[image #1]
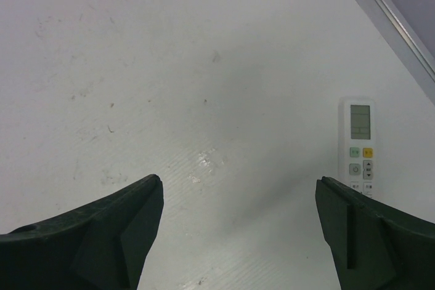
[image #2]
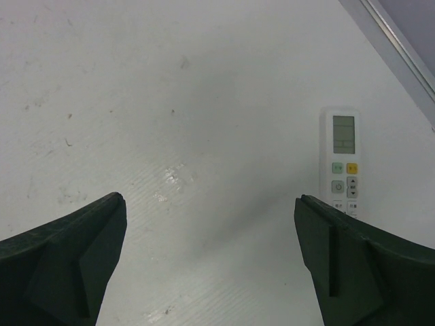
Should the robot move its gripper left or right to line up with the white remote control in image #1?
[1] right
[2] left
[1]
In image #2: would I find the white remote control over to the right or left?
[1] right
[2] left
[1]
